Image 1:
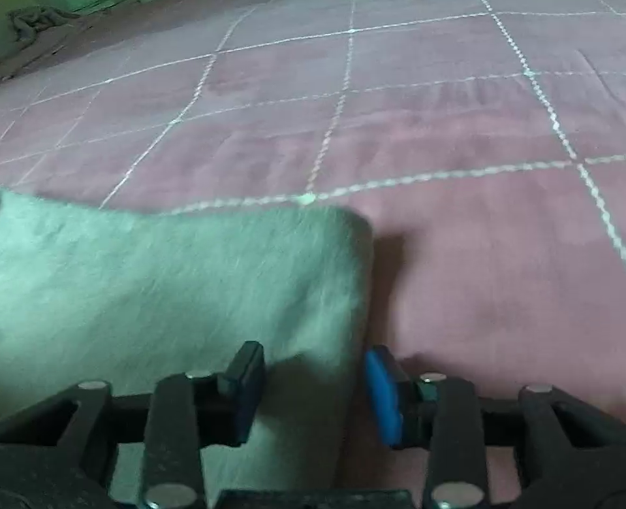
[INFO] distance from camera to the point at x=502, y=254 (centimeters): 19.4
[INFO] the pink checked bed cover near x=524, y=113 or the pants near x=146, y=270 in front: pants
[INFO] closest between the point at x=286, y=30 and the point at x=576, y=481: point at x=576, y=481
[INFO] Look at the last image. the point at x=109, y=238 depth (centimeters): 24.6
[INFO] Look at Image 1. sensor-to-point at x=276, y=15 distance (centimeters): 60.8
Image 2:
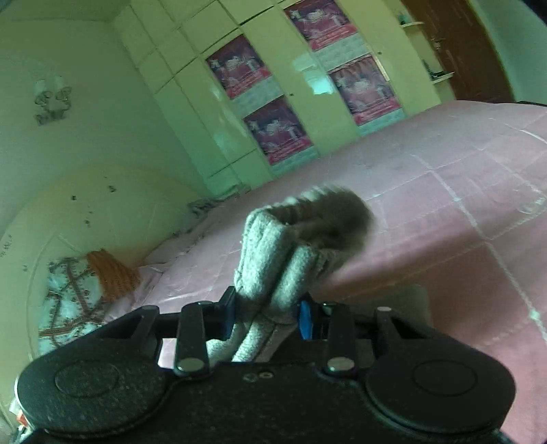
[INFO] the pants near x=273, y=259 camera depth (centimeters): 13.0
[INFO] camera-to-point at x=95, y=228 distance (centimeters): 114.7
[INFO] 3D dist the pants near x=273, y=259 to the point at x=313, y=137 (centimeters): 191.3
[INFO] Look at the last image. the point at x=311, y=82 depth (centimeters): 164.9
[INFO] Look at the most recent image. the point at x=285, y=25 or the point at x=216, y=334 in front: point at x=216, y=334
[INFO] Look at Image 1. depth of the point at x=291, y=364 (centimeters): 14.9
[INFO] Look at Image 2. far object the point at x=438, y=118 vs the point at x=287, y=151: point at x=287, y=151
